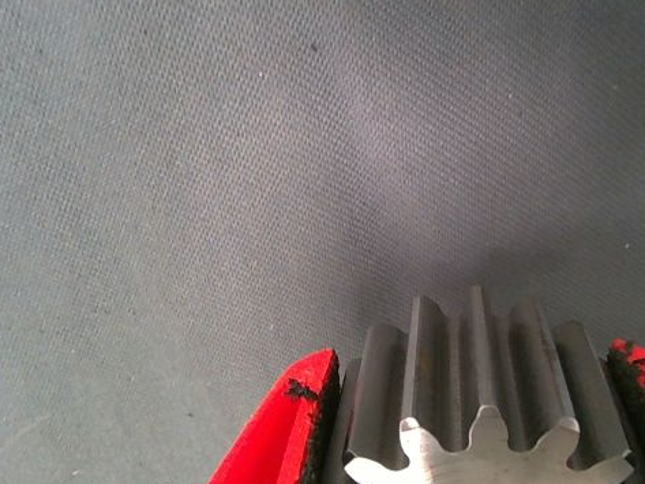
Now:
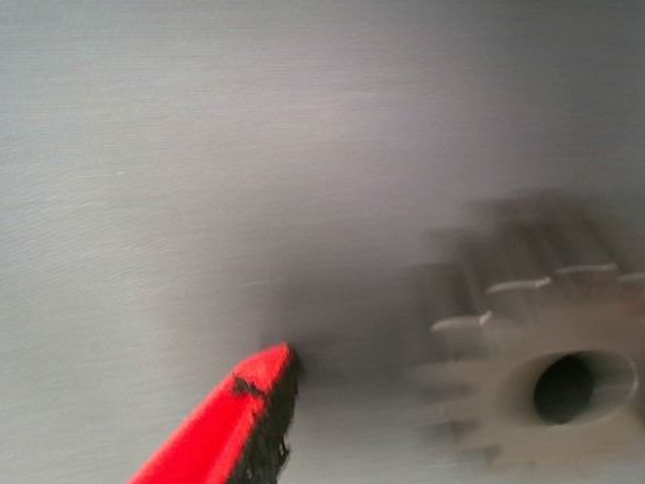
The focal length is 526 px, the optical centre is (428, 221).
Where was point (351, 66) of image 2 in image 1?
out of view
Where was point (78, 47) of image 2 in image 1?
out of view
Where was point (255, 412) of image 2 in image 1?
on the gripper
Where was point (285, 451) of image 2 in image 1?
on the gripper
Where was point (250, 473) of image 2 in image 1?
on the gripper
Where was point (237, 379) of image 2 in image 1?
on the gripper
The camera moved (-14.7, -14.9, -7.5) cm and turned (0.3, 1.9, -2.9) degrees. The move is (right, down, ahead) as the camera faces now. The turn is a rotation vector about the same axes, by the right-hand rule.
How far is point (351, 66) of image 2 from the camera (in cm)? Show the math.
In image 1: out of view, so can't triangulate
Depth by eye ≈ 7.4 cm
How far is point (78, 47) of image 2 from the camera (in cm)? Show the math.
In image 1: out of view, so can't triangulate
Depth by eye ≈ 6.9 cm
